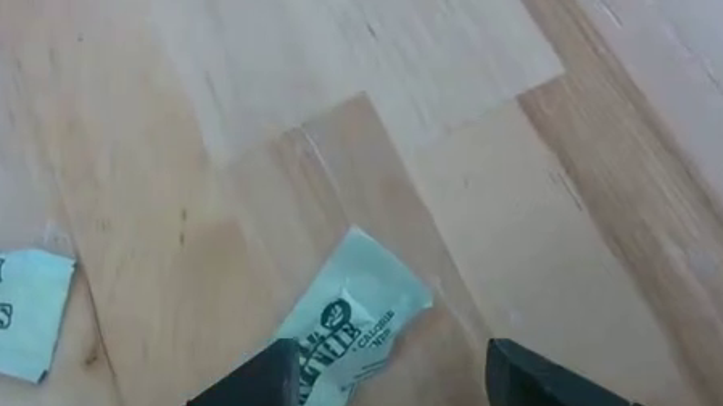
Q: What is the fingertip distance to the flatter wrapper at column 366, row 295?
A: 2.1cm
